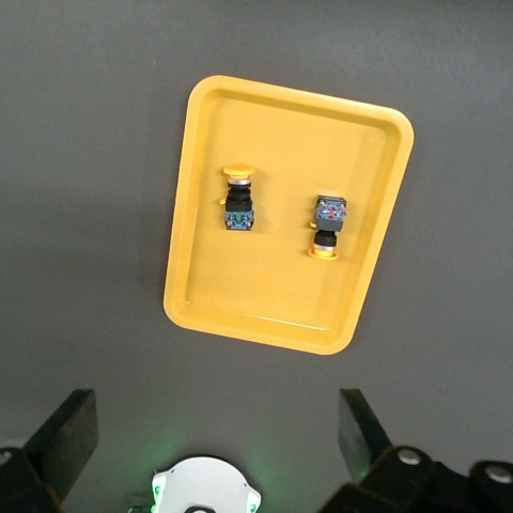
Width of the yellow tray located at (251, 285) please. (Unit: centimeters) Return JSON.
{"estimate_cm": 26.5}
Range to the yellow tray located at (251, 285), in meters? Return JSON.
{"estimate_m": 0.584}
